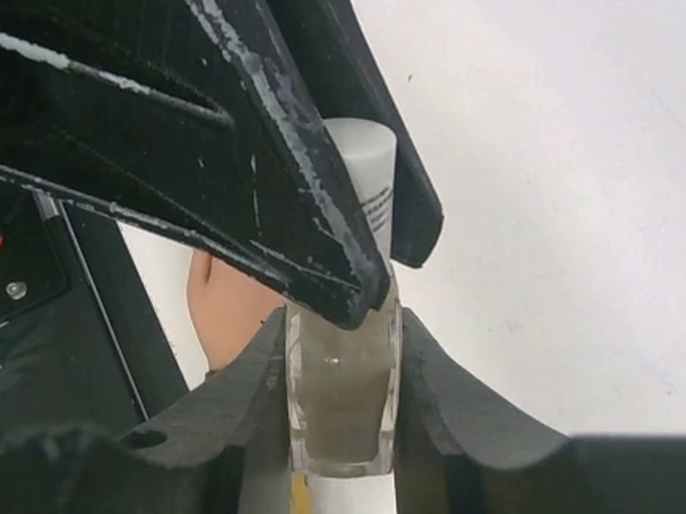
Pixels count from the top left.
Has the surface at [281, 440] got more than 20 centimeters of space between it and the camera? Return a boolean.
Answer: false
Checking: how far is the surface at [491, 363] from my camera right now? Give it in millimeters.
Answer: around 443 millimeters
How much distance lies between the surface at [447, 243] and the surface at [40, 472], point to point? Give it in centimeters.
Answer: around 45.2 centimeters
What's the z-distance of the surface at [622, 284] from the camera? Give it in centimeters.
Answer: around 45.9 centimeters
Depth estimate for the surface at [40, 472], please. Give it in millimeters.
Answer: around 34 millimeters
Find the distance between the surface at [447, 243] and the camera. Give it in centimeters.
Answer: around 47.5 centimeters
